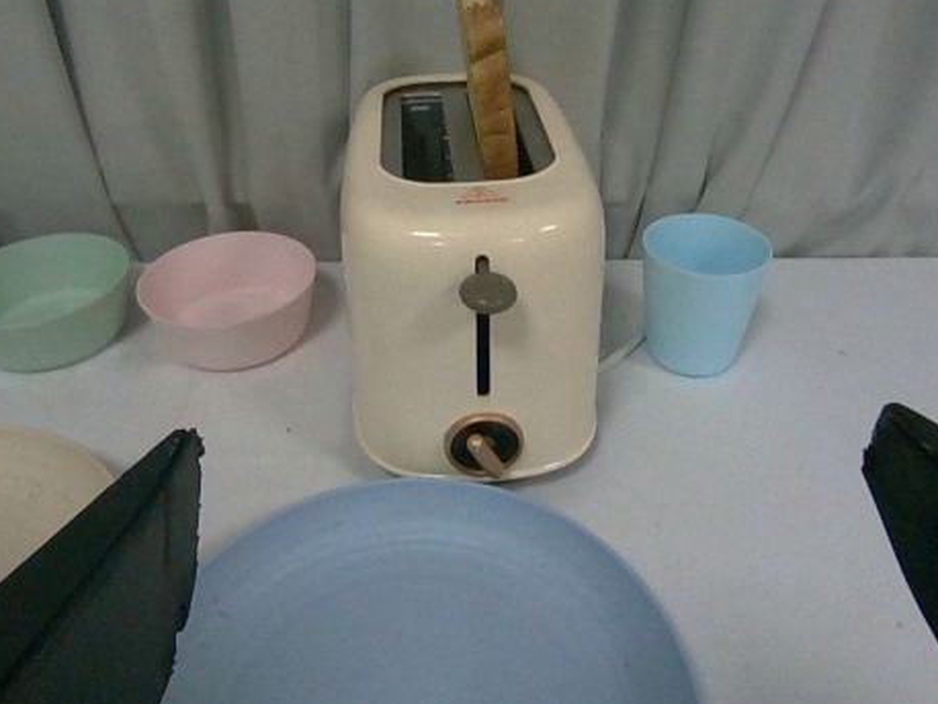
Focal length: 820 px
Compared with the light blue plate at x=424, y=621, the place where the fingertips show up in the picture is higher.
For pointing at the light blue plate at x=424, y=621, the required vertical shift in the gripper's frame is down.
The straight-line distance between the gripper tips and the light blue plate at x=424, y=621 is 29 centimeters.
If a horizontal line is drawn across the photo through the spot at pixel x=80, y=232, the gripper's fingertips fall below it.
